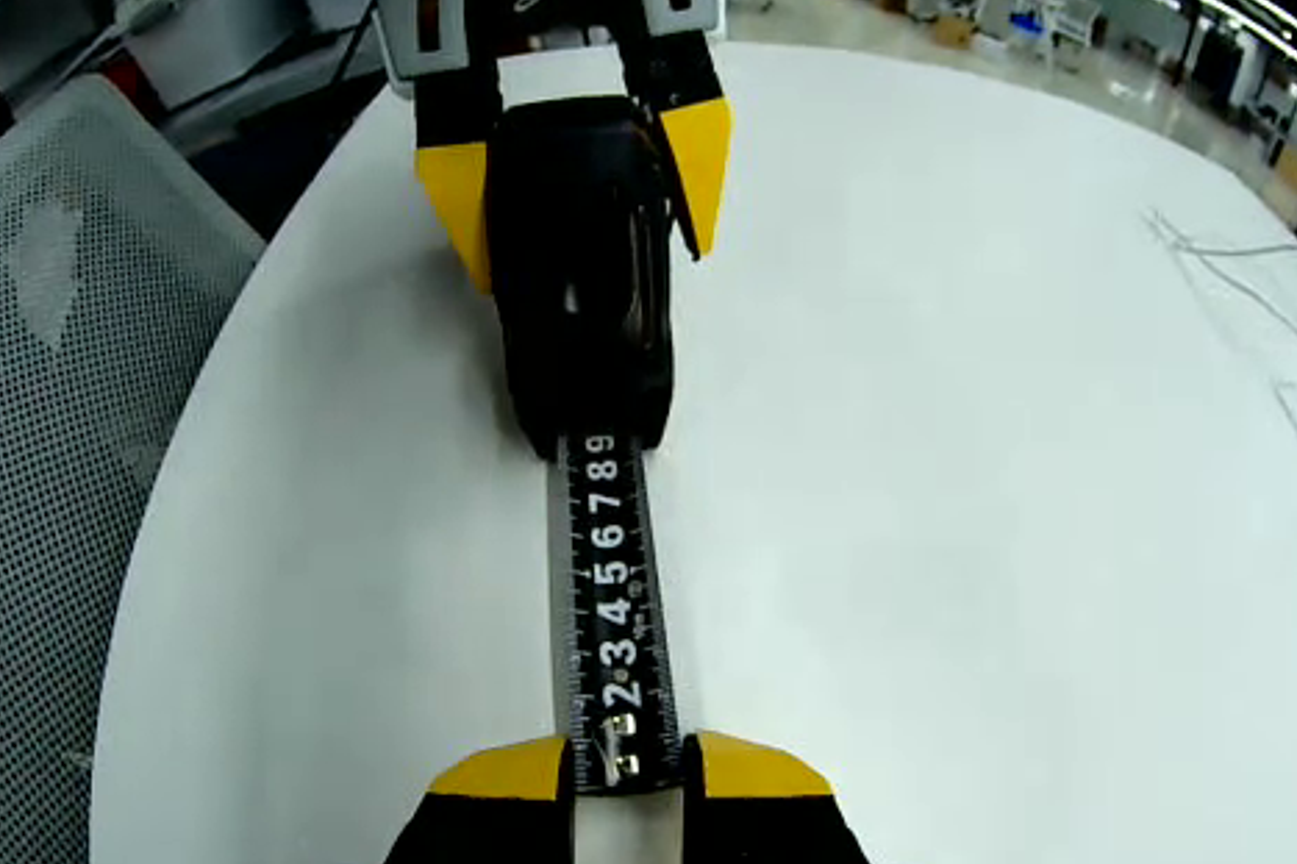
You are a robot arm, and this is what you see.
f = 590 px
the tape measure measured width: 2.4 centimetres.
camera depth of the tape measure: 12.0 centimetres.
